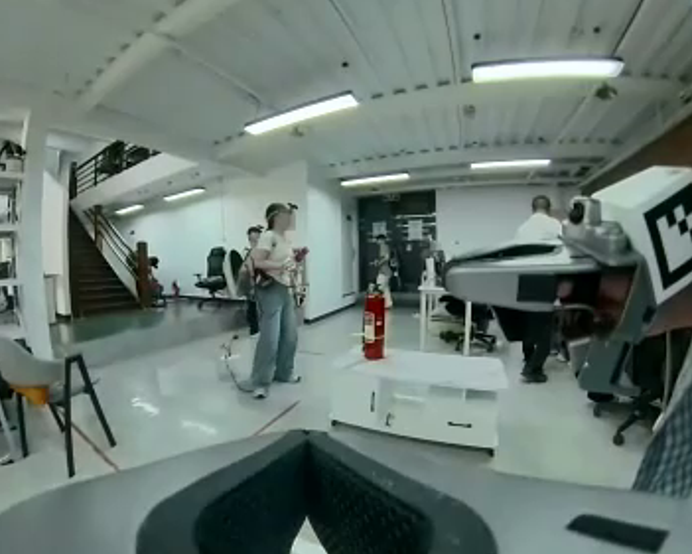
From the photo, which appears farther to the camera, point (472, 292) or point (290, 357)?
point (290, 357)

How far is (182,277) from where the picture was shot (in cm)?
534.6

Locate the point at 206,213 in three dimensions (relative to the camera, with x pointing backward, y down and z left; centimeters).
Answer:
(-517.7, -122.6, 261.2)

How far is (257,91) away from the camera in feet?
8.990

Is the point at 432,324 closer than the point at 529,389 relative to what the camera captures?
No

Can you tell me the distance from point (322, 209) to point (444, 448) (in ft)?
14.210

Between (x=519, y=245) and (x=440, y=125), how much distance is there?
168.75 inches

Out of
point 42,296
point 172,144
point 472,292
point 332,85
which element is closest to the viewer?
point 472,292

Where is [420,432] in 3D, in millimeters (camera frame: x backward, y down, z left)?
(-1610, 897, -455)

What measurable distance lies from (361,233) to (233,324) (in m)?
2.980

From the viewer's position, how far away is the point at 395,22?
1919 mm

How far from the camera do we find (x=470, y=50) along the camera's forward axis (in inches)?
87.14

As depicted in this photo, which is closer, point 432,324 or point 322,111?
point 322,111

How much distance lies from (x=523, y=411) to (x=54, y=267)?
19.526ft

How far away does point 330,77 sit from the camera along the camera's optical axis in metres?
2.634

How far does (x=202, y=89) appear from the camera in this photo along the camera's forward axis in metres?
2.530

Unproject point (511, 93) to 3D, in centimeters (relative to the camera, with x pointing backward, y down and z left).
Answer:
(-276.0, -192.6, -179.2)

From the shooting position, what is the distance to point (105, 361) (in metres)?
2.534

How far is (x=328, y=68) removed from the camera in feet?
8.097

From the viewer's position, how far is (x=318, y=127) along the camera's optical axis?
11.692 ft

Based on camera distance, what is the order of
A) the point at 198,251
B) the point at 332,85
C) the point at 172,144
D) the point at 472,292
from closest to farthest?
1. the point at 472,292
2. the point at 332,85
3. the point at 172,144
4. the point at 198,251

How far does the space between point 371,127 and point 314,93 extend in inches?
46.81

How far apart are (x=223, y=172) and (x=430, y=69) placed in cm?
368.8
